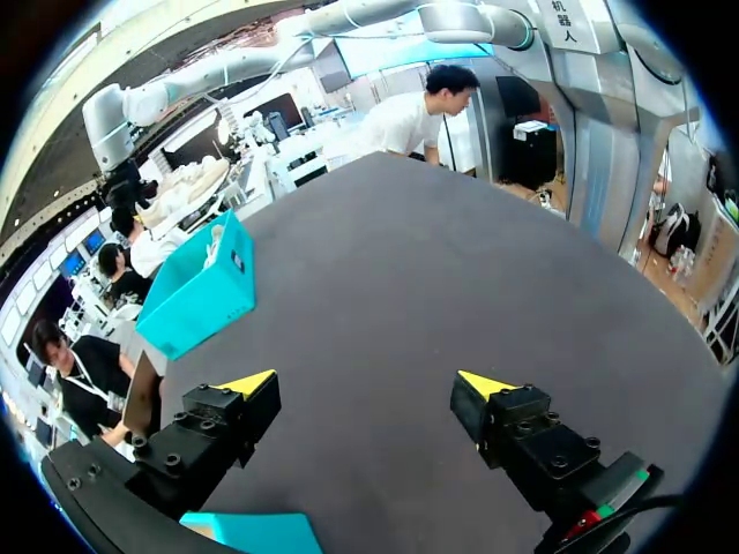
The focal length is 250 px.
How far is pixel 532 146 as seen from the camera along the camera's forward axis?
142.8 cm

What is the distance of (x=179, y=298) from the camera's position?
1.280 feet

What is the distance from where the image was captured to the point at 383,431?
250 millimetres

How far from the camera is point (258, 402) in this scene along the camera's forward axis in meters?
0.09

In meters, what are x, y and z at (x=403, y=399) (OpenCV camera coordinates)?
(0.044, 0.143, 0.271)

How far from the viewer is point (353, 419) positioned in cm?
27.0

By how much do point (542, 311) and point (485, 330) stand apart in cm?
9.4

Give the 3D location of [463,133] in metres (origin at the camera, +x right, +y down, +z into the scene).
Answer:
(0.808, -1.251, 1.655)

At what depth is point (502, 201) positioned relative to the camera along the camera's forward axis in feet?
1.57

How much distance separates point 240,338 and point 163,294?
0.37m

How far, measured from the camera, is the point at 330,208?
712 mm

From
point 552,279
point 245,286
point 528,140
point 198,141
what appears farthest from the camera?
point 198,141

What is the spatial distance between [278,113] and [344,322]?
140.48 inches

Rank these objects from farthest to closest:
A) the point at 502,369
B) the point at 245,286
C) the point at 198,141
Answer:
the point at 198,141, the point at 245,286, the point at 502,369

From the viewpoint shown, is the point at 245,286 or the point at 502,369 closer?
the point at 502,369

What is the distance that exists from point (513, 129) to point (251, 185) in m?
3.16

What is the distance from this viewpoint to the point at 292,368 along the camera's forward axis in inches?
13.88

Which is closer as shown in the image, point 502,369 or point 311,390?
point 502,369

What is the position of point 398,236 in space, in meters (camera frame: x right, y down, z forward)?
(0.066, -0.097, 0.501)

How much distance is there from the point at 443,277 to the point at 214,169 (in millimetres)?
541

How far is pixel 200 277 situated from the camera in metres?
0.39

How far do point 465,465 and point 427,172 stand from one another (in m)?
0.74

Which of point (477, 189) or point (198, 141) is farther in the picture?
point (198, 141)
